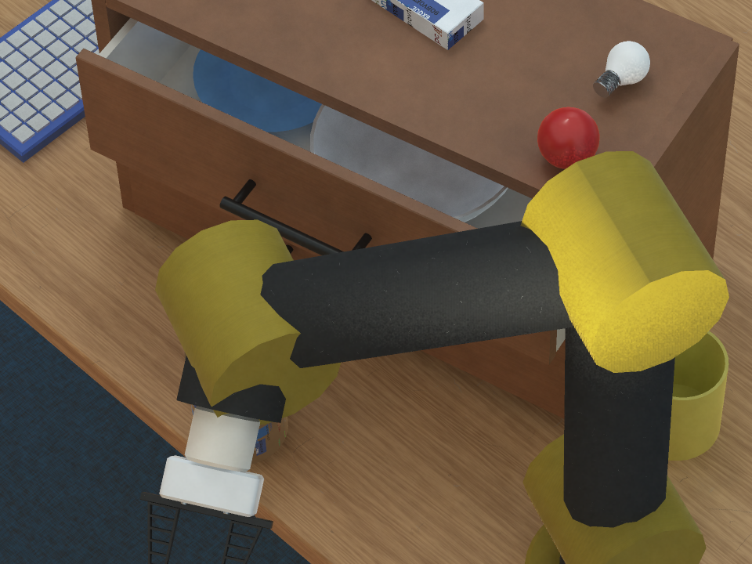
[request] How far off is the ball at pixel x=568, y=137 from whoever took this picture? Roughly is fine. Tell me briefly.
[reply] The distance between the lens and the ball at pixel x=568, y=137 is 7ft.
